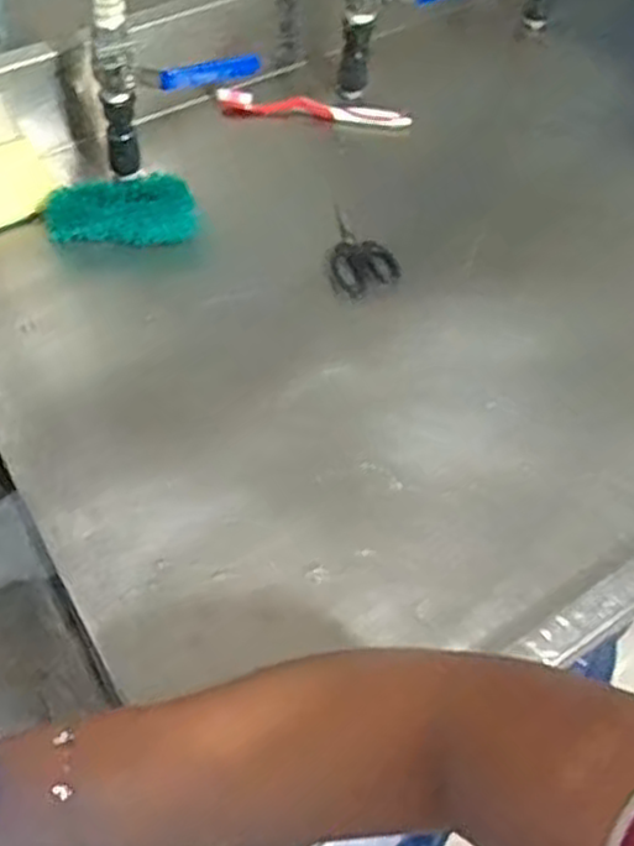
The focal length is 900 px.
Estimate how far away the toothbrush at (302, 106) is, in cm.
86.0
